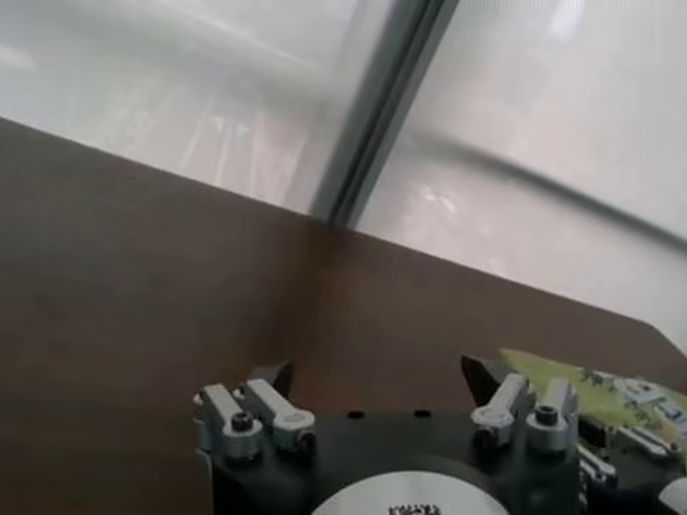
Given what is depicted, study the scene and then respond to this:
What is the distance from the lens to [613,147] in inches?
32.91

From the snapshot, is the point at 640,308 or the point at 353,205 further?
the point at 640,308

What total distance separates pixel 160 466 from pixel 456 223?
0.73m

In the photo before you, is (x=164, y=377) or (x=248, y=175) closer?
(x=164, y=377)

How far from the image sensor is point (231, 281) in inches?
18.57

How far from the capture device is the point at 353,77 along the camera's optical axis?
2.459ft

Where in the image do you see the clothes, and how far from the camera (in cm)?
(627, 405), 55.2 cm

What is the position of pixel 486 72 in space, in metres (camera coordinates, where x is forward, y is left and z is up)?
(0.765, -0.241, 0.312)

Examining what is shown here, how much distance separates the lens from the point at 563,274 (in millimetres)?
975

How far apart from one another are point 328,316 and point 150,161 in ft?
1.54

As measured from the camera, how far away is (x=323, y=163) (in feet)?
2.67

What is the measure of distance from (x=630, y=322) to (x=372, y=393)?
0.61 m

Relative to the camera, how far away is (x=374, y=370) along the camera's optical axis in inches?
17.37

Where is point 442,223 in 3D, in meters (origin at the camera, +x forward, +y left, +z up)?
(0.902, -0.197, 0.067)

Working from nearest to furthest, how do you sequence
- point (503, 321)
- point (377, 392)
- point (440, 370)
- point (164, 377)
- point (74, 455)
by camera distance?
point (74, 455)
point (164, 377)
point (377, 392)
point (440, 370)
point (503, 321)

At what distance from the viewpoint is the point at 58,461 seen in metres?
0.28

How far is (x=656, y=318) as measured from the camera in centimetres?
103.1

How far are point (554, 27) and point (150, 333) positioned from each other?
75.4 cm
